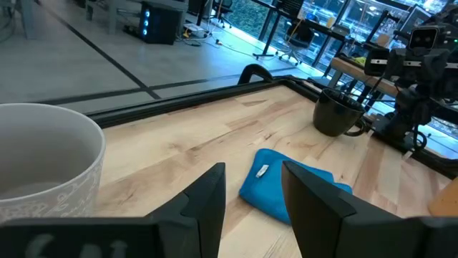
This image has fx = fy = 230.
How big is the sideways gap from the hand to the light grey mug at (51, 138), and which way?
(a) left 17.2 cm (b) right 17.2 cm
(a) left 17.2 cm
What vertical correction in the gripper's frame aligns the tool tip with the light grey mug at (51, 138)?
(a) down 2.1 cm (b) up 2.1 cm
(a) down 2.1 cm
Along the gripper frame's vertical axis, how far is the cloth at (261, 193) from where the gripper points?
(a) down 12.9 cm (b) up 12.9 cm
(a) down 12.9 cm
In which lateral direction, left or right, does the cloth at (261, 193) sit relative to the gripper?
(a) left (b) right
(b) right
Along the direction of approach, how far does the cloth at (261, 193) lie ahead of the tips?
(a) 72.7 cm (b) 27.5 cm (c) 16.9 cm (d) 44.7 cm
(c) 16.9 cm
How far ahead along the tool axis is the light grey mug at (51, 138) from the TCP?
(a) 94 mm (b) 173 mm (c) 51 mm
(a) 94 mm
